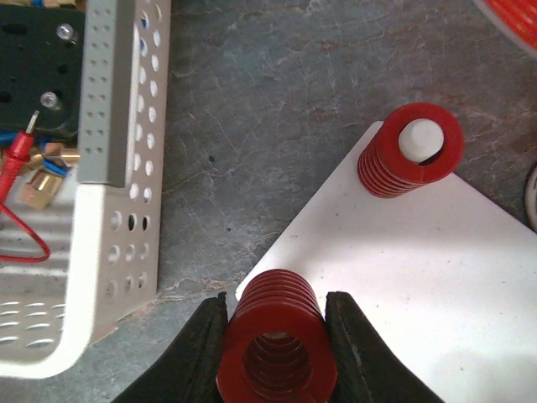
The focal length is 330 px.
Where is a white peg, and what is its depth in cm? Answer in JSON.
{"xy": [419, 138], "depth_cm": 11.0}
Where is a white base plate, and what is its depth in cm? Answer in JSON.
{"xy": [403, 278], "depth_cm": 16.0}
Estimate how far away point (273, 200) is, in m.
0.185
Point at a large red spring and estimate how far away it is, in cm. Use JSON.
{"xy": [276, 344], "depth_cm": 10.5}
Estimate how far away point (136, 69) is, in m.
0.143
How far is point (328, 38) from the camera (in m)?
0.191
